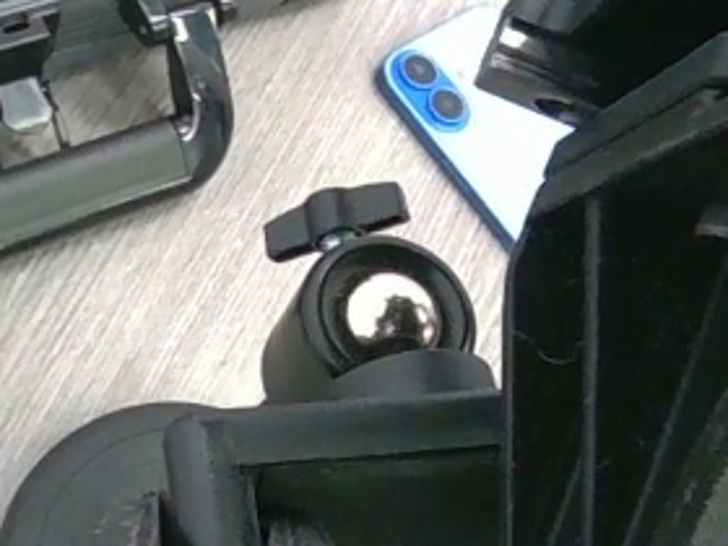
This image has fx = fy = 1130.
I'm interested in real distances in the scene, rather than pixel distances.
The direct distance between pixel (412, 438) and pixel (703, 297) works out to 1.6 in.
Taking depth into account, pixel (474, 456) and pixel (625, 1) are 2.2 in apart.
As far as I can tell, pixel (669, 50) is 4.9 in from the camera.
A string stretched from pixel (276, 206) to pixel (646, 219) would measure 12.0 in.
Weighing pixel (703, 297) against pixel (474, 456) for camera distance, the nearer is pixel (703, 297).
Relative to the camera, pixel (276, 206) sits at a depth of 16.4 in.
